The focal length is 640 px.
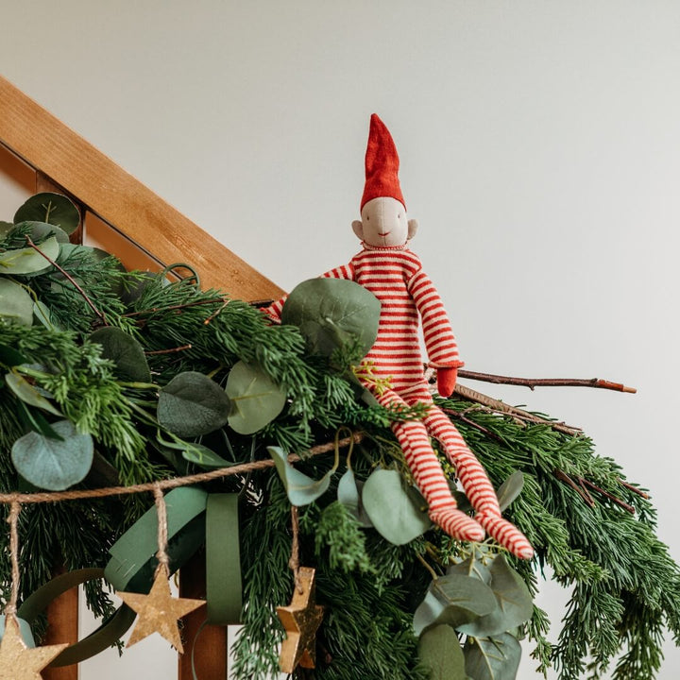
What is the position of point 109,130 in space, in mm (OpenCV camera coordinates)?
(-411, -372, 1138)

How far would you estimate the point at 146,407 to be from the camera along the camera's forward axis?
52 cm

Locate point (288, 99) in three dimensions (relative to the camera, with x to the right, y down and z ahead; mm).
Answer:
(-91, -427, 1137)

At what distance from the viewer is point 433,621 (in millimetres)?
492

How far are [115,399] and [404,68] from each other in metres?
0.91

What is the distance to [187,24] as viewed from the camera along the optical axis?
3.76ft

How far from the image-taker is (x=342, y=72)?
114cm

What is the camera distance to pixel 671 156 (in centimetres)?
114

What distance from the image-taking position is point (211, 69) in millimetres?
1139

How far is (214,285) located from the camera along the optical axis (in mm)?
712

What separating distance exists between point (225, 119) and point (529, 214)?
1.85 ft

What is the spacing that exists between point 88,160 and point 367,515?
50 centimetres

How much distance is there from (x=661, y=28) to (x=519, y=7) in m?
0.26

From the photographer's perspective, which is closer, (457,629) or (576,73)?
(457,629)

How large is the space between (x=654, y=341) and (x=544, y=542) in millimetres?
699

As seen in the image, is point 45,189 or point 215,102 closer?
point 45,189

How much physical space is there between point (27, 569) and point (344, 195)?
29.8 inches

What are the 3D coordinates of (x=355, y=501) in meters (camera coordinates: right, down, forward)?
(0.01, 0.12, 0.48)

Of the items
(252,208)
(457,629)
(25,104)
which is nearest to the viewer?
(457,629)

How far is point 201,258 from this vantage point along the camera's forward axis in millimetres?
714

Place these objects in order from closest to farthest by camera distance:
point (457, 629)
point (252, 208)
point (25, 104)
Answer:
point (457, 629) < point (25, 104) < point (252, 208)

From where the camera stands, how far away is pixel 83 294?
526mm

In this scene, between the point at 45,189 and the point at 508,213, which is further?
the point at 508,213
